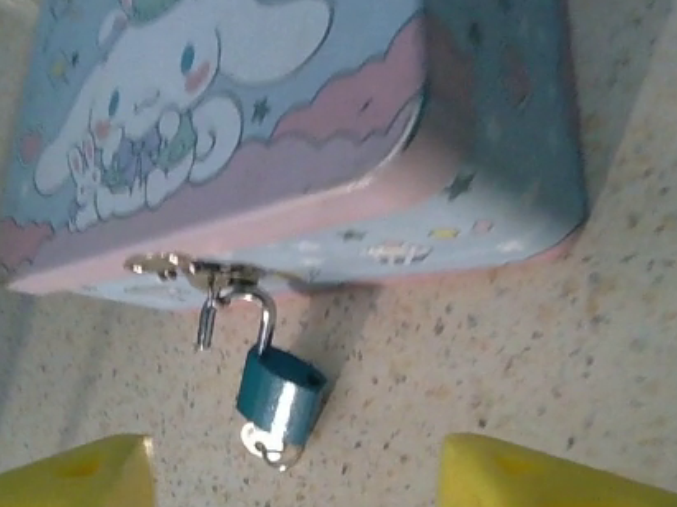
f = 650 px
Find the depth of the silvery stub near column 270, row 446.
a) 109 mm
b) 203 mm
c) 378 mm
b
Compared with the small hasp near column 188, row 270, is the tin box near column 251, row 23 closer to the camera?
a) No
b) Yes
b
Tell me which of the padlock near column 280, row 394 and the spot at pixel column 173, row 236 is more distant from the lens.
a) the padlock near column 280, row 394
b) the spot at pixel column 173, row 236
a
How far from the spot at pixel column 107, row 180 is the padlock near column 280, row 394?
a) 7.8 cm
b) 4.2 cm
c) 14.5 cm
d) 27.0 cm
a
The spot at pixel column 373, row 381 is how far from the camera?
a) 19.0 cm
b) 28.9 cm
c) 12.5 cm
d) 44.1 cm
a
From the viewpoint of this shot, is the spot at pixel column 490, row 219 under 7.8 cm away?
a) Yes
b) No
b
